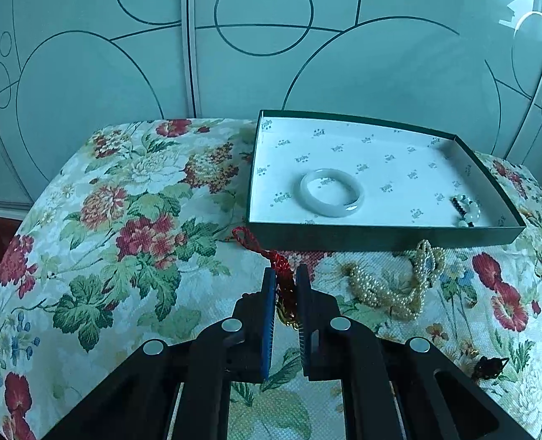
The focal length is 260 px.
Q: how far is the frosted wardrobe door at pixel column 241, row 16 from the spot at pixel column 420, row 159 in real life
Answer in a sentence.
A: The Euclidean distance from the spot at pixel column 420, row 159 to the frosted wardrobe door at pixel column 241, row 16 measures 0.349 metres.
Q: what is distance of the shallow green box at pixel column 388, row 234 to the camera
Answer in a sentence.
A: Looking through the camera, the shallow green box at pixel column 388, row 234 is about 0.197 metres away.
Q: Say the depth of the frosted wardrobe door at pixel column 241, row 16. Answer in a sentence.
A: Along the camera's viewing axis, the frosted wardrobe door at pixel column 241, row 16 is 0.293 metres out.
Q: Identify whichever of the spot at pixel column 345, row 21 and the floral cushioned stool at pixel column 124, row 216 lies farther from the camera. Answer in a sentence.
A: Between the spot at pixel column 345, row 21 and the floral cushioned stool at pixel column 124, row 216, the more distant from the lens is the spot at pixel column 345, row 21.
